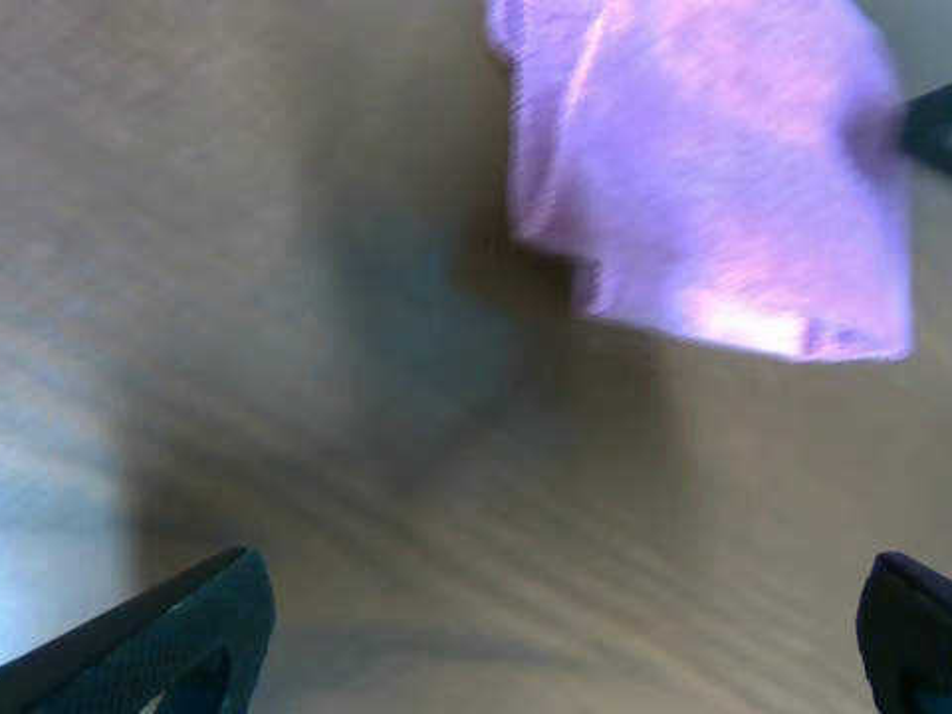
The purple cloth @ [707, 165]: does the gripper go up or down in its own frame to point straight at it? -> Up
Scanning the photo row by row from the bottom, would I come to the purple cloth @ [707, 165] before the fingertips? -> No
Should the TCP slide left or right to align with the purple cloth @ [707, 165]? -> Right
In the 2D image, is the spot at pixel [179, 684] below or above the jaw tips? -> Below
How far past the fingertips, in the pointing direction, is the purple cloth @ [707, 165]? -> About 143 mm
